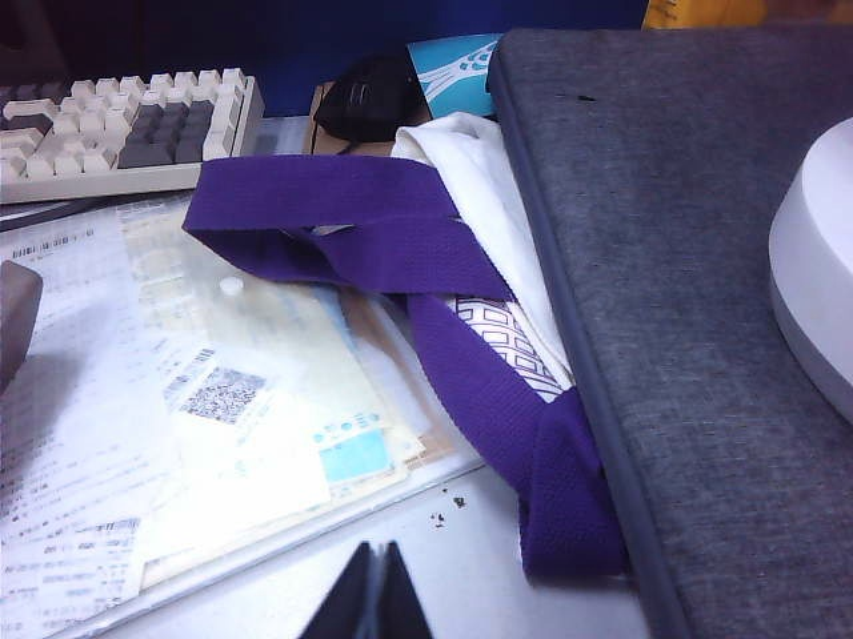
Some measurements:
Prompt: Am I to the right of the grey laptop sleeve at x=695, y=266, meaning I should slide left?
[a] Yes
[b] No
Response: [b] No

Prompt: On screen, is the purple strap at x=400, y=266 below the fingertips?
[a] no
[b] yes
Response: [a] no

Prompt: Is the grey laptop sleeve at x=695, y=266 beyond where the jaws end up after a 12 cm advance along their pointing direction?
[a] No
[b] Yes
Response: [b] Yes

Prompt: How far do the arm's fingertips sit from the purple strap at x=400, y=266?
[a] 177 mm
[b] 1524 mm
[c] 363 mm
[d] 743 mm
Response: [a] 177 mm

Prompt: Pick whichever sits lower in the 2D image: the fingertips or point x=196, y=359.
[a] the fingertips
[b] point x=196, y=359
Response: [a] the fingertips

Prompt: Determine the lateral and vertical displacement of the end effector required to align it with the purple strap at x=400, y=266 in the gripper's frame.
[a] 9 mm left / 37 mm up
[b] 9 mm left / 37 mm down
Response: [b] 9 mm left / 37 mm down

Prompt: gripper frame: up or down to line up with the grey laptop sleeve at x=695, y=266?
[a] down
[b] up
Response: [a] down

